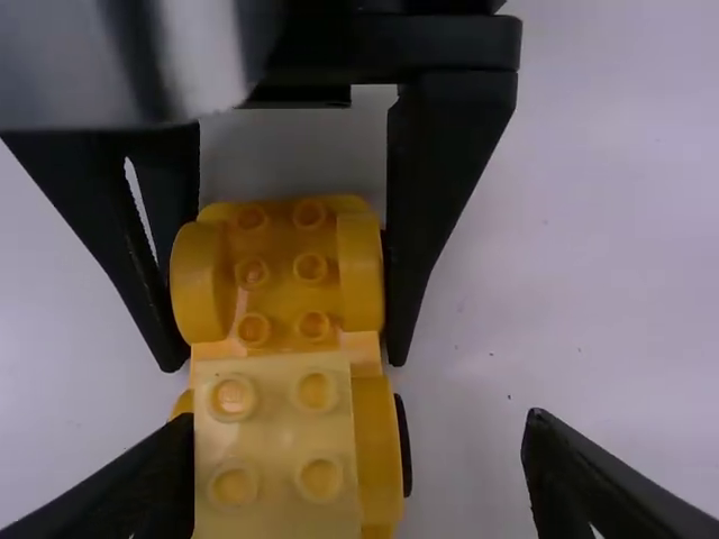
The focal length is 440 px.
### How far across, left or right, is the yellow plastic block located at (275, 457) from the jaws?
That's 0.7 inches left.

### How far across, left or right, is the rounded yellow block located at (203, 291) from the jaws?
That's 1.5 inches left.

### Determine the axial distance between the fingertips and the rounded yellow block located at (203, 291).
Something like 0.9 inches.

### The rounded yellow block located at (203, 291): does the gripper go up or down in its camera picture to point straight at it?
The gripper should go up.

